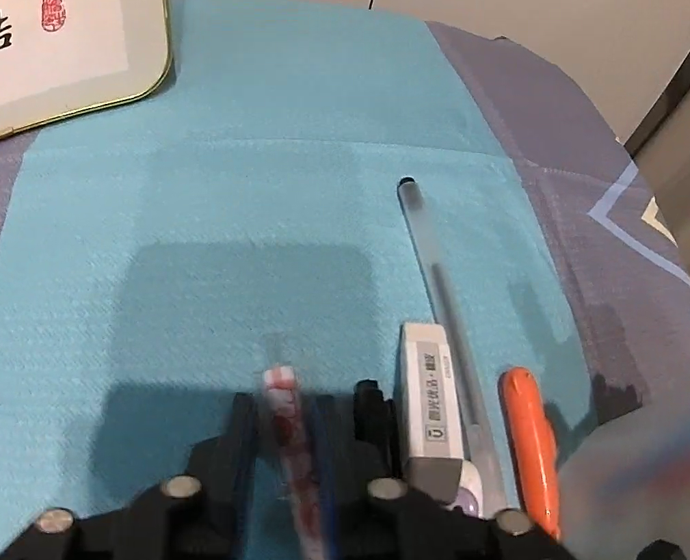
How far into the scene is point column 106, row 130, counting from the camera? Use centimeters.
About 16.7cm.

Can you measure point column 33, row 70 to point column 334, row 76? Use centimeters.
About 16.5cm apart.

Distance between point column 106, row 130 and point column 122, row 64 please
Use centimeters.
About 3.6cm apart.

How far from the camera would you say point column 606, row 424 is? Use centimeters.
15.0cm from the camera.

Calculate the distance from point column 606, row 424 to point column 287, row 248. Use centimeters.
Straight line: 15.6cm.

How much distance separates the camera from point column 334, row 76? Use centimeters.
It's 22.4cm away.

